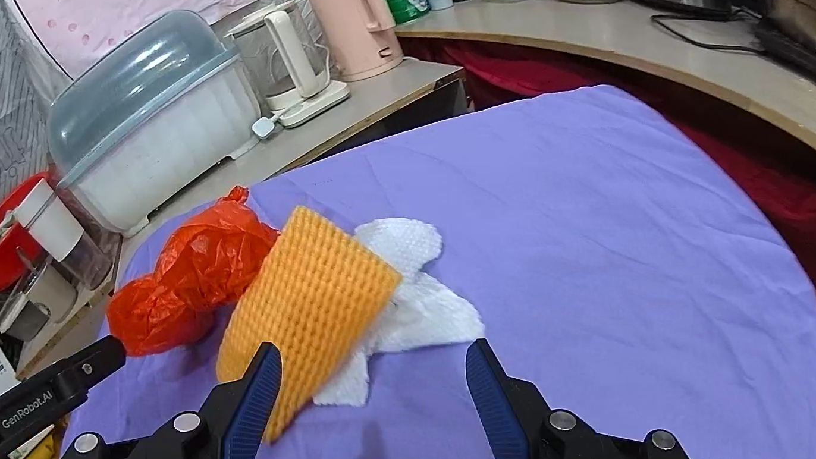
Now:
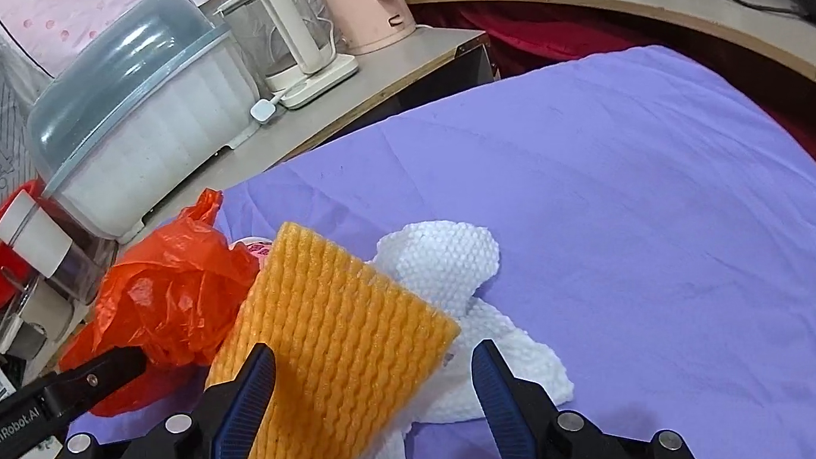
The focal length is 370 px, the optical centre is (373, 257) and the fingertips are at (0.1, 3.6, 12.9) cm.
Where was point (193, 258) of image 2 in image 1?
[239, 224]
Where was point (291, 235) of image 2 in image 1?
[301, 213]
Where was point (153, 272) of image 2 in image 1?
[210, 231]
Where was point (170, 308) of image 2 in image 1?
[218, 257]
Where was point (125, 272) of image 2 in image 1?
[190, 230]
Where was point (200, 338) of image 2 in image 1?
[237, 276]
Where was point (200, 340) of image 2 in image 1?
[236, 278]
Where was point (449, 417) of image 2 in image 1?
[399, 345]
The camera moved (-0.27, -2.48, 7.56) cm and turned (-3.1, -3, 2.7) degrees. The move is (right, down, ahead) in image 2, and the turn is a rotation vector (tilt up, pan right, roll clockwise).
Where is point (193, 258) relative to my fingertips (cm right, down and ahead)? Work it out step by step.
Match in image 1: (239, 224)
Lens distortion: small
With the camera's turn undone = (239, 224) rotated by (3.1, 3, -2.7) degrees = (258, 210)
Parallax in x = 258 - 193 = 65 px
Pixels from centre = 258 - 373 = -115 px
Depth = (focal length * move right - pixels from centre * move ahead) / parallax = (370 * (-0.27) - (-115) * 7.56) / 65 = (-99.9 - (-869.4)) / 65 = 769.5 / 65 = 11.8 cm
Right of the camera ~ -6.3 cm
Down from the camera ~ 0.1 cm
Offset = (right, down, depth) - fingertips = (-6.3, 0.1, 11.8) - (0.1, 3.6, 12.9) = (-6.4, -3.5, -1.1) cm
Between the fingers? no
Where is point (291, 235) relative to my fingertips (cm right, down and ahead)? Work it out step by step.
Match in image 1: (301, 213)
Lens distortion: small
With the camera's turn undone = (301, 213) rotated by (3.1, 3, -2.7) degrees = (318, 196)
Parallax in y = 196 - 235 = -39 px
Pixels from centre = 196 - 257 = -61 px
Depth = (focal length * move down - pixels from centre * move ahead) / parallax = (370 * (-2.48) - (-61) * 7.56) / (-39) = (-917.6 - (-461.16)) / (-39) = -456.44 / (-39) = 11.7 cm
Right of the camera = (x - centre x) * depth / focal length = (291 - 373) * 11.7 / 370 = -2.6 cm
Down from the camera = (y - centre y) * depth / focal length = (235 - 257) * 11.7 / 370 = -0.7 cm
Offset = (right, down, depth) - fingertips = (-2.6, -0.7, 11.7) - (0.1, 3.6, 12.9) = (-2.7, -4.3, -1.2) cm
Between the fingers? no
